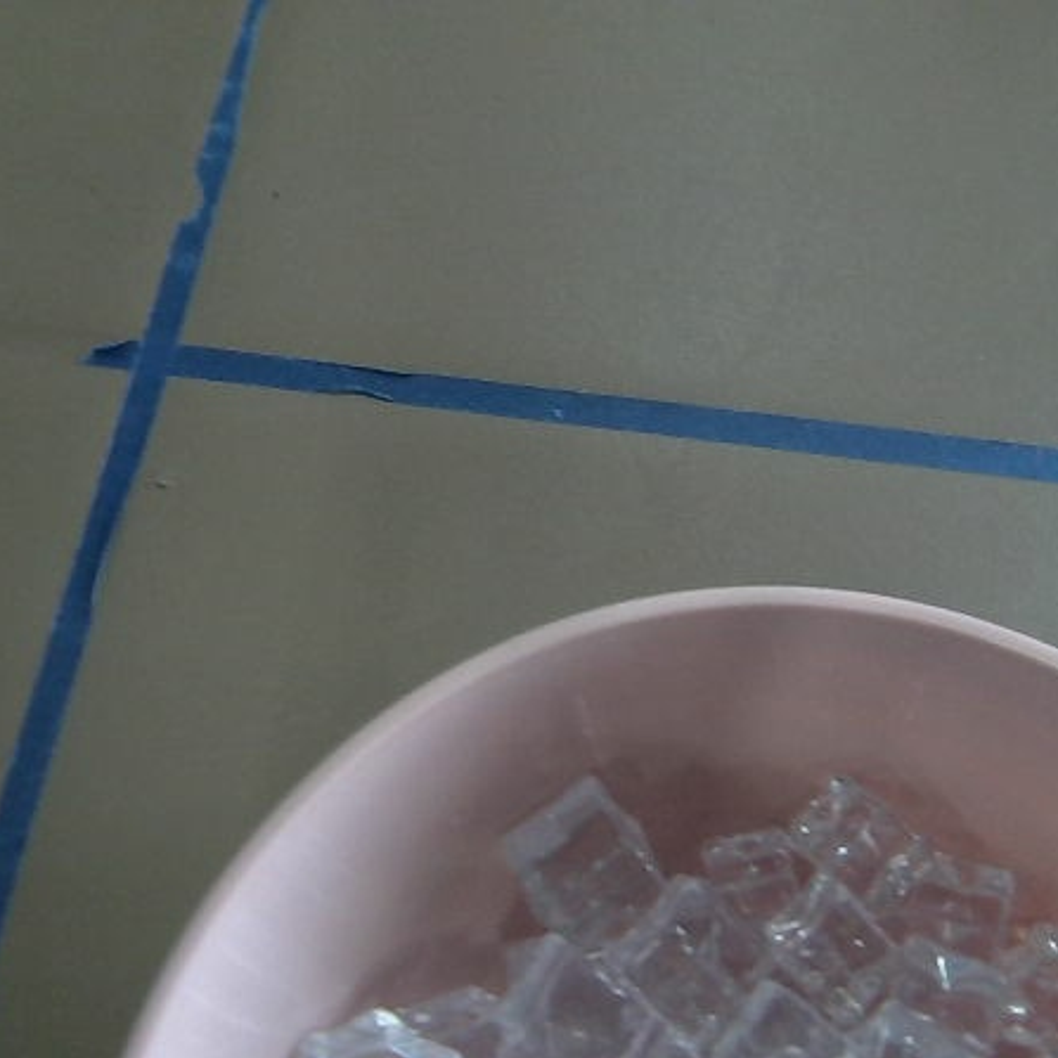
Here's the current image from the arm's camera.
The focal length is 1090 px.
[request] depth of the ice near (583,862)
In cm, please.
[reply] around 21.8 cm
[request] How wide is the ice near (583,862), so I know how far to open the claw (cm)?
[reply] around 2.7 cm
